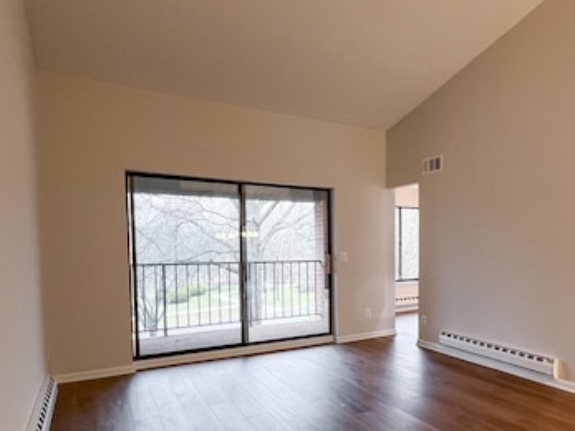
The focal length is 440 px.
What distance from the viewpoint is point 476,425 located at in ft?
8.85

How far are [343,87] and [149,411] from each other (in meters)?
3.57

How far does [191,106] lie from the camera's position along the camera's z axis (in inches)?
198

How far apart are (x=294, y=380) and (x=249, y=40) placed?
3.02m

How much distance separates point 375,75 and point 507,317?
279 centimetres

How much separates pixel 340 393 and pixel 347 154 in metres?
3.09

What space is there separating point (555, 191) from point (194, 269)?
12.4ft

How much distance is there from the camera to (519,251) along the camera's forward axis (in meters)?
3.71

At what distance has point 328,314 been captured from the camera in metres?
5.54

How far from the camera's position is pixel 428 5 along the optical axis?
3783mm

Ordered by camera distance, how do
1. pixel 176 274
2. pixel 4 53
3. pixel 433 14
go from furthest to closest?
pixel 176 274
pixel 433 14
pixel 4 53

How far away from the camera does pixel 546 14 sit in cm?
362

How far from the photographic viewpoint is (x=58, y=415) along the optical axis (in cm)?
353

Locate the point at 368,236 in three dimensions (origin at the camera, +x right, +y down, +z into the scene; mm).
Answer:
(1086, 283, 5699)

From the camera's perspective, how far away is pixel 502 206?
12.9 ft

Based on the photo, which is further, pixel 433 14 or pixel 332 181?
pixel 332 181

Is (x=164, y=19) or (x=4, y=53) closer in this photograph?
(x=4, y=53)

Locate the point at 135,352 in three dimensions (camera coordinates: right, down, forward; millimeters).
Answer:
(-1515, 1442, 4848)

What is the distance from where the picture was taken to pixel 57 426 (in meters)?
3.30

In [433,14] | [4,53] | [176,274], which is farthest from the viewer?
[176,274]

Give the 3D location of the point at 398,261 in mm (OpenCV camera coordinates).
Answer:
(2132, 873, 8129)

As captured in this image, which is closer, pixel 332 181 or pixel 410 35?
pixel 410 35

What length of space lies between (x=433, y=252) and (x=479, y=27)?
7.56 ft
